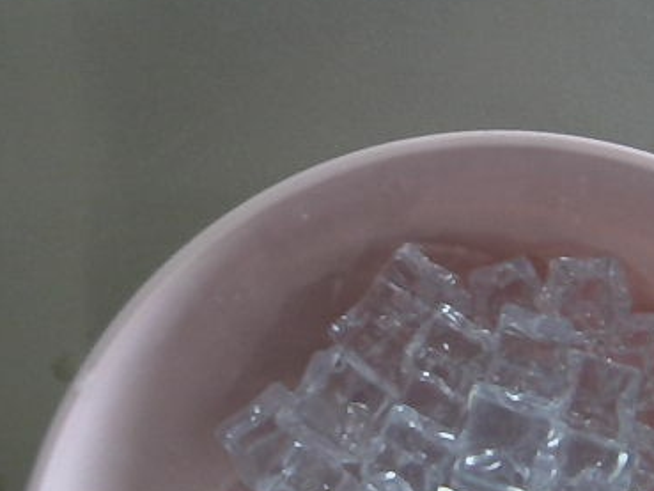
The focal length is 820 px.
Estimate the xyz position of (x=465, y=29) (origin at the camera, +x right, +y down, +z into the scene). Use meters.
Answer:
(0.048, -0.074, 0.278)

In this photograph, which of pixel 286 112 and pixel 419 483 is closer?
pixel 419 483

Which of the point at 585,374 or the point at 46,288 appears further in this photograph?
the point at 46,288

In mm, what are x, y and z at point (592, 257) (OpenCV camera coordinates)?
(71, 3, 220)

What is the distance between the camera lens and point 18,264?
0.283 meters

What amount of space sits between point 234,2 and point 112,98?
0.179ft

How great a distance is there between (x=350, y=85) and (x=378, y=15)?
2.7 cm

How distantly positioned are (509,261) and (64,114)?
0.162 m

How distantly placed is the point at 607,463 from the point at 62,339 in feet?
0.576

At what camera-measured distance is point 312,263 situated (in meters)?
0.213

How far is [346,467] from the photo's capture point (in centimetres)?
22.2

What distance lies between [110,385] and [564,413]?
116 millimetres

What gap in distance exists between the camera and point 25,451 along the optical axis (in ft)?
0.907

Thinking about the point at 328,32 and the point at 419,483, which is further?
the point at 328,32

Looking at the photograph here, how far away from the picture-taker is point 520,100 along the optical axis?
27.4cm

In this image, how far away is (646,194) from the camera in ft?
0.591

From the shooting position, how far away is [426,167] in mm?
181

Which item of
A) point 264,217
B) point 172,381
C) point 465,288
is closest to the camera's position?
point 264,217

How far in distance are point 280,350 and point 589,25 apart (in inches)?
5.98

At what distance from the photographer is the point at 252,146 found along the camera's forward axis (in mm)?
280

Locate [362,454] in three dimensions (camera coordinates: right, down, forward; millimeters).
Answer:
(9, 55, 221)

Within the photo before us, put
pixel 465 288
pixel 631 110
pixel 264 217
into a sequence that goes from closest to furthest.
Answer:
pixel 264 217 < pixel 465 288 < pixel 631 110

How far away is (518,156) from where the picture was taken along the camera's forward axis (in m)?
0.177
